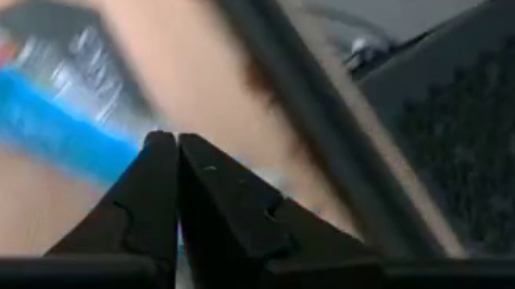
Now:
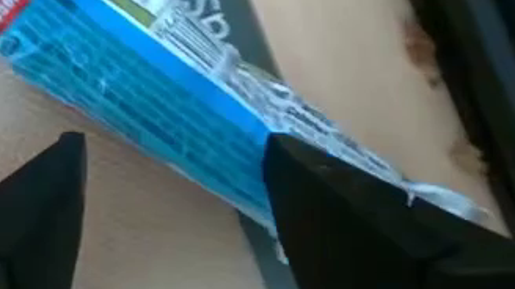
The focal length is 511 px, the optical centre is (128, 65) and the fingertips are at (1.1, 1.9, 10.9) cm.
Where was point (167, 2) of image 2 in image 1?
[67, 78]
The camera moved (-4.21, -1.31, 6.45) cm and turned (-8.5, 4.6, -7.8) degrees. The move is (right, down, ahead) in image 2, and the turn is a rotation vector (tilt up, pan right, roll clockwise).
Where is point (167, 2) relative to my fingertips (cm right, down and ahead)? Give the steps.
In image 1: (67, 78)
Lens distortion: small
Corrected for the turn = (67, 78) rotated by (8.5, -4.6, 7.8) degrees = (28, -10)
Disparity in x = 28 - 167 = -139 px
Pixels from centre = 28 - 128 = -100 px
Depth = (focal length × move right - pixels from centre × move ahead) / disparity = (511 × (-4.21) - (-100) × 6.45) / (-139) = (-2151.31 - (-645)) / (-139) = -1506.31 / (-139) = 10.8 cm
Right of the camera = (x - centre x) × depth / focal length = (167 - 128) × 10.8 / 511 = 0.8 cm
Down from the camera = (y - centre y) × depth / focal length = (2 - 65) × 10.8 / 511 = -1.3 cm
From the fingertips = (right, down, depth) - fingertips = (0.8, -1.3, 10.8) - (1.1, 1.9, 10.9) = (-0.3, -3.2, -0.1) cm
Is that point where the fingertips would close? no
